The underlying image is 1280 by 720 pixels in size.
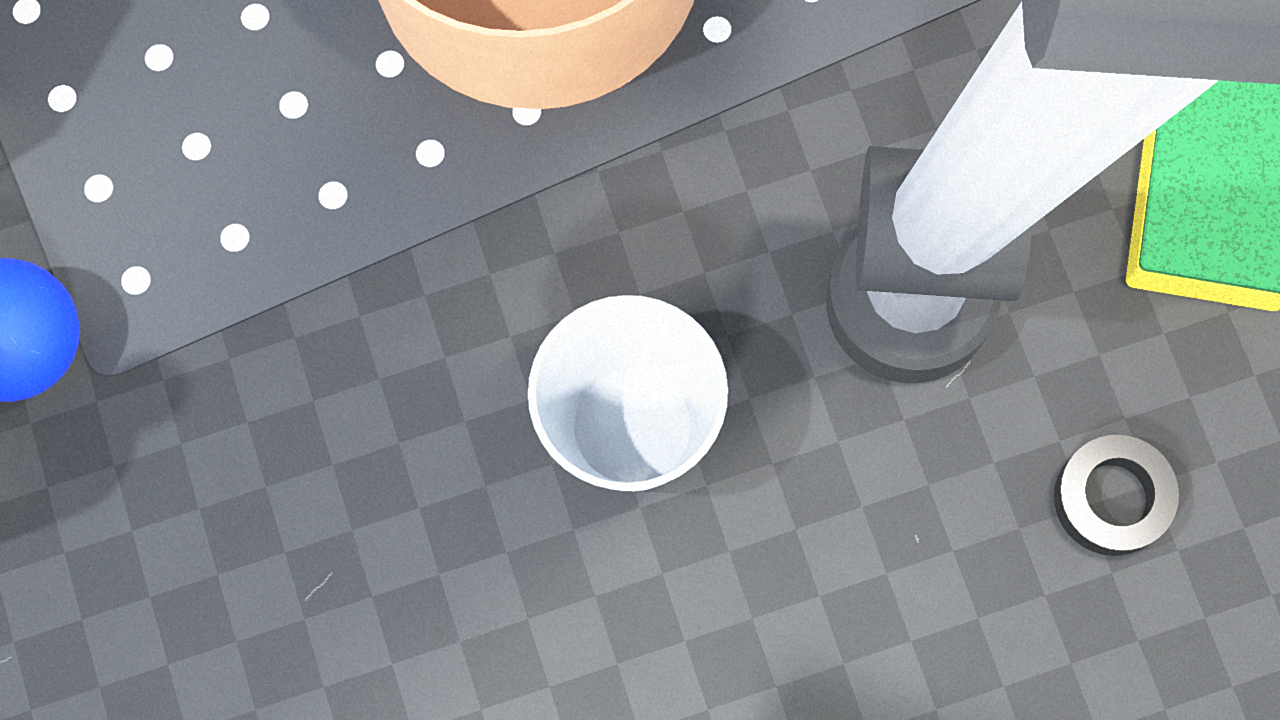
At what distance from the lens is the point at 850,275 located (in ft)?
2.97

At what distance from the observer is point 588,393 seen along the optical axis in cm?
92.8

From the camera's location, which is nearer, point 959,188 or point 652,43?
point 959,188

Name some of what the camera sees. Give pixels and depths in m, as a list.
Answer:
- cup [627, 393]: 0.927 m

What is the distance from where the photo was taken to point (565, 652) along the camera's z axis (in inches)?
35.54

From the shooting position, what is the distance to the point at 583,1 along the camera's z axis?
973mm

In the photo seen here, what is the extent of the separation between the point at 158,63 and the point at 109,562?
0.25 metres

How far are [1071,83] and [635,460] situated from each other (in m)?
0.50

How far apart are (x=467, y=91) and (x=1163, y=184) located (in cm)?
33.6

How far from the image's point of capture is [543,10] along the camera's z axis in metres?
0.97

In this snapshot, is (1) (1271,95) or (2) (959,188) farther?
(1) (1271,95)

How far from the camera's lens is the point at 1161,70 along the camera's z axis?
0.36 metres

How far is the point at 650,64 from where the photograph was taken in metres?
0.97

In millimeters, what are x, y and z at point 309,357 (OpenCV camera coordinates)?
(-159, -1, 939)

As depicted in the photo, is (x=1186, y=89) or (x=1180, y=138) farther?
(x=1180, y=138)

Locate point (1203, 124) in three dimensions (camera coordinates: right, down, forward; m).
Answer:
(0.265, -0.111, 0.921)

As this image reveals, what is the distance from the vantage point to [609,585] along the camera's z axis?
910 mm

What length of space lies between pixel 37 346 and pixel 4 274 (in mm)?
36
